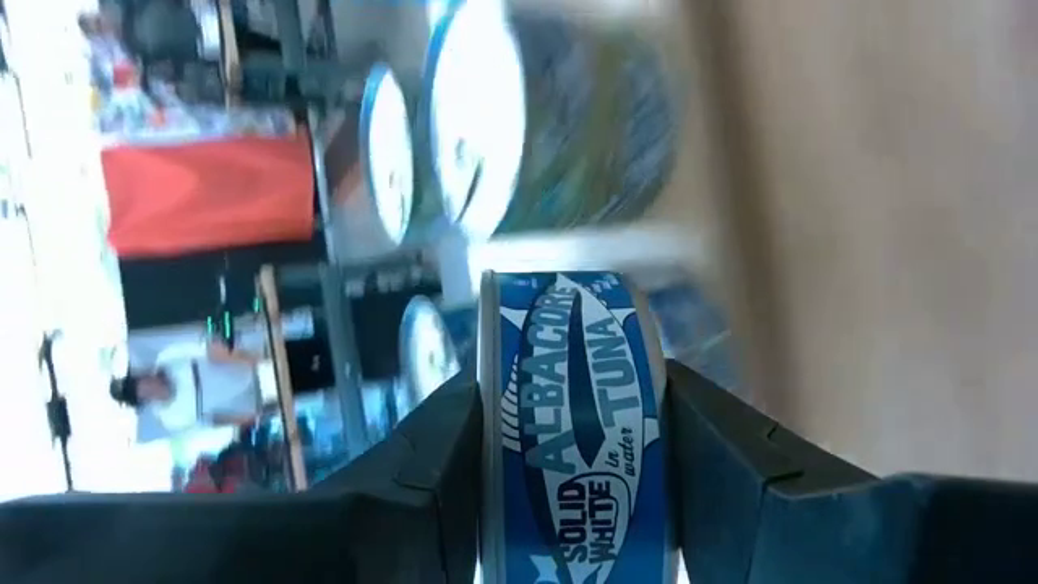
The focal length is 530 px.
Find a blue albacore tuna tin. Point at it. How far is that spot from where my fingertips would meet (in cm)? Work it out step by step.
Where the fingertips would meet: pixel (570, 388), depth ≈ 11.0 cm
Blue albacore tuna tin: pixel (574, 526), depth ≈ 7.9 cm
Forward = object depth − fingertip depth = 7.9 − 11.0 = -3.1 cm
Right of the fingertips ≈ -0.2 cm
Down from the fingertips ≈ 1.6 cm
Straight-line distance = √(forward² + right² + down²) = √((-3.1)² + (-0.2)² + 1.6²) = 3.5 cm
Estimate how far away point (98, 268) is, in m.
2.693
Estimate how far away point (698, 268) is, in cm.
18.2
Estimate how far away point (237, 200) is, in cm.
315.8
